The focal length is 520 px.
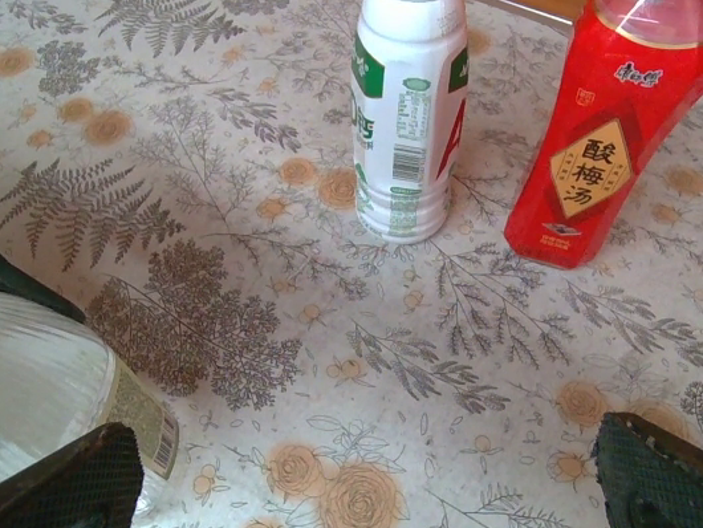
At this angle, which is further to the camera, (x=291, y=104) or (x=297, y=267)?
(x=291, y=104)

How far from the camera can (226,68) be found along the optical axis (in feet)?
1.547

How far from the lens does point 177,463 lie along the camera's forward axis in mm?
296

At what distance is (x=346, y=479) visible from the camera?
0.287m

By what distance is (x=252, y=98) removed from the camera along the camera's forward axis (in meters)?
0.449

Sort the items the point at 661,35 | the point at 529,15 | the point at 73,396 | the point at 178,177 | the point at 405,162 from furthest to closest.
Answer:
the point at 529,15 > the point at 178,177 > the point at 405,162 > the point at 661,35 > the point at 73,396

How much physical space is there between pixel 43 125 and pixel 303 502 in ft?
1.258

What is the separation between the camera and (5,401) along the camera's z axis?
0.166 meters

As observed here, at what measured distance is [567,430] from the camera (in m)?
0.294

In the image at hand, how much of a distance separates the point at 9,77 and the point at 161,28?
0.145 metres

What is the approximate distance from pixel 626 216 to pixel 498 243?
97 millimetres

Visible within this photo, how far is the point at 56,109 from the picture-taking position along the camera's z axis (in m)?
0.455

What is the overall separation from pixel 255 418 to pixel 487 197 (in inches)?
8.87

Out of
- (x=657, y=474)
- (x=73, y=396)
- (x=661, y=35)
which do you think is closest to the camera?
(x=657, y=474)

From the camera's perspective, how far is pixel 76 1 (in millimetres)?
538

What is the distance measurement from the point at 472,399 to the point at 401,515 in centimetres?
7.7

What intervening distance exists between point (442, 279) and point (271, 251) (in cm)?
12.1

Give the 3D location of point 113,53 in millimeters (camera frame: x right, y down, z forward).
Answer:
(-226, -199, 491)

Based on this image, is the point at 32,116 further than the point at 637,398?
Yes

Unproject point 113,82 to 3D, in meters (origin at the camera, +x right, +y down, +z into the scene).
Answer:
(-0.216, -0.164, 0.469)

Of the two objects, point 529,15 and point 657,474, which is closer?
point 657,474

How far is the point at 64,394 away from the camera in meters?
0.178

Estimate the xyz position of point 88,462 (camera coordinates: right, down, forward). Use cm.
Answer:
(-4.0, 3.0, 7.9)
